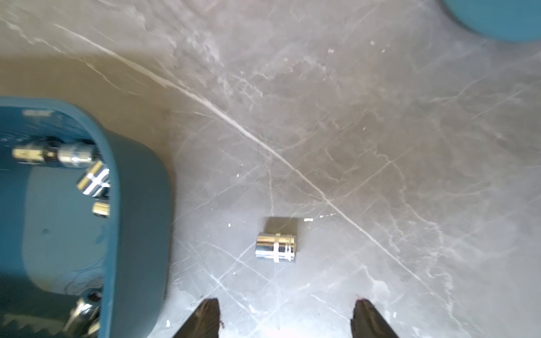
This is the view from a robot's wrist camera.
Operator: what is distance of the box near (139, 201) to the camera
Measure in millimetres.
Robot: 140
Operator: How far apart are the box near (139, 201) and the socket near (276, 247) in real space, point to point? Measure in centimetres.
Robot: 8.9
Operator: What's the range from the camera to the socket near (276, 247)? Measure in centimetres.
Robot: 16.6
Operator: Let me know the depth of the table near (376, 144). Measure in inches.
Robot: 6.5
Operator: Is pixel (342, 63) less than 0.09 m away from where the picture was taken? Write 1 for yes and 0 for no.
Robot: 0
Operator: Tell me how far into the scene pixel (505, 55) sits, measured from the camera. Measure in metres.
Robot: 0.156
